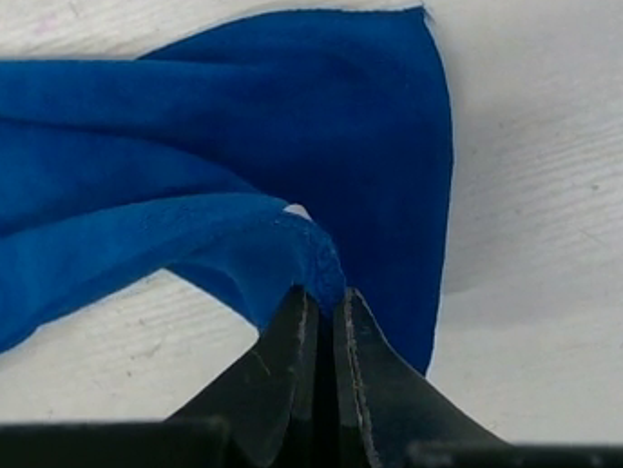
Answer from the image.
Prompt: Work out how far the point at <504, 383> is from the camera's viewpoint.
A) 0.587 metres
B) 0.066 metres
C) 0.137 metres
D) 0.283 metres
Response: D) 0.283 metres

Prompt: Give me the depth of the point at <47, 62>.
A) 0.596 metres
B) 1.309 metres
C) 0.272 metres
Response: C) 0.272 metres

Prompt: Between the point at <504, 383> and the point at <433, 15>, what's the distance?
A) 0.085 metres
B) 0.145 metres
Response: B) 0.145 metres

